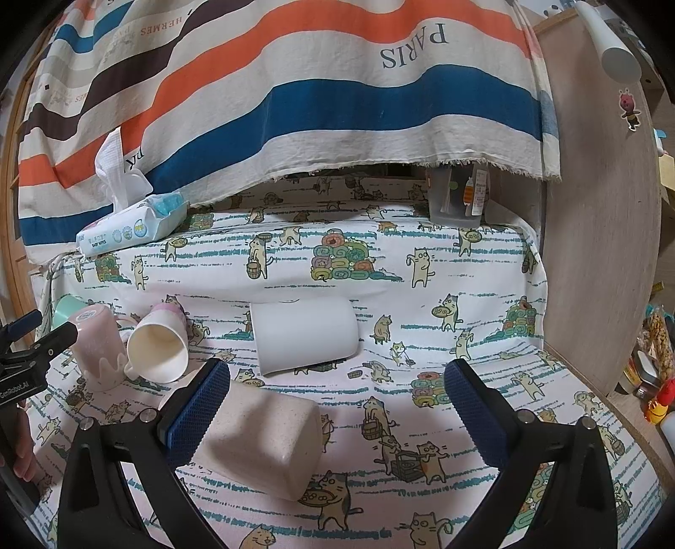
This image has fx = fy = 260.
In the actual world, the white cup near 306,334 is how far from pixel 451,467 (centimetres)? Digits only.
18.7
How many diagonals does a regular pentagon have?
A regular pentagon has five diagonals.
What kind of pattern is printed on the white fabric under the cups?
It is printed with cartoon cats, along with broken blue-green lines and stacks of colorful shapes.
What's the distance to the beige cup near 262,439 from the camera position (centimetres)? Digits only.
12.2
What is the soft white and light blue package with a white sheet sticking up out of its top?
A pack of wipes
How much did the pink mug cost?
The photo can't tell me what the pink mug cost.
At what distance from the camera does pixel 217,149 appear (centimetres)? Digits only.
31.1
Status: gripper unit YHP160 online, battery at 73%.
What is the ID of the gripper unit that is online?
YHP160
